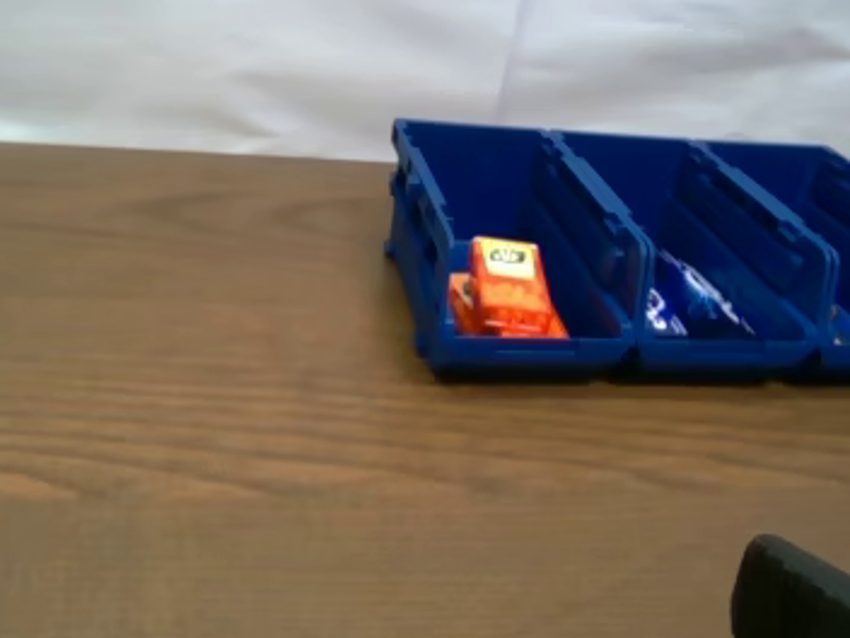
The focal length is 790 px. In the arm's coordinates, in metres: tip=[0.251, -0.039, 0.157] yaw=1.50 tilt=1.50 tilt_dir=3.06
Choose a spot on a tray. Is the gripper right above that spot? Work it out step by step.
Tray: at (416, 269)
Going straight down, the gripper lands: below the picture
Gap right in the picture ≈ 0.037 m
Gap up in the picture ≈ 0.309 m
Picture right, in the arm's axes = (cos(yaw), sin(yaw)) = (cos(1.50), sin(1.50)) = (0.071, 0.997)
Picture up, in the arm's axes = (-sin(yaw), cos(yaw)) = (-0.997, 0.071)
Move = gap right × picture right + gap up × picture up = 0.037 × (0.071, 0.997) + 0.309 × (-0.997, 0.071) = (-0.305, 0.059) m
Target = tip + move = (0.251, -0.039) + (-0.305, 0.059) = (-0.054, 0.020) m
Length of the move = √((-0.305)² + 0.059²) = 0.311 m
Lined up (within 0.02 m)? 0.311 ≥ 0.02, so no
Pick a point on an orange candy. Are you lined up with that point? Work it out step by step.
Orange candy: at (510, 291)
Going straight down, the gripper lands: below the picture
Gap right in the picture ≈ 0.082 m
Gap up in the picture ≈ 0.280 m
Picture right, in the arm's axes = (cos(yaw), sin(yaw)) = (cos(1.50), sin(1.50)) = (0.071, 0.997)
Picture up, in the arm's axes = (-sin(yaw), cos(yaw)) = (-0.997, 0.071)
Move = gap right × picture right + gap up × picture up = 0.082 × (0.071, 0.997) + 0.280 × (-0.997, 0.071) = (-0.273, 0.102) m
Target = tip + move = (0.251, -0.039) + (-0.273, 0.102) = (-0.022, 0.063) m
Length of the move = √((-0.273)² + 0.102²) = 0.291 m
Lined up (within 0.02 m)? 0.291 ≥ 0.02, so no
